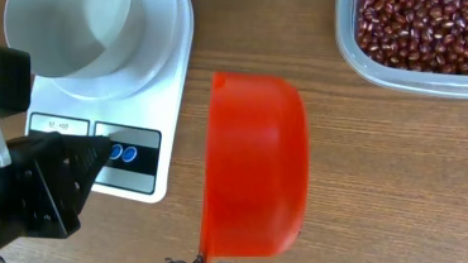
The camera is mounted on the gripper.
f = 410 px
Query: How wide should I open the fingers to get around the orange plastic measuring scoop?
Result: That'd be about 2.4 cm.
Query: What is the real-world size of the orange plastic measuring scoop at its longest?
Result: 4.5 cm or so.
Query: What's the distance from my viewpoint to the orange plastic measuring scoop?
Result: 9.4 cm.
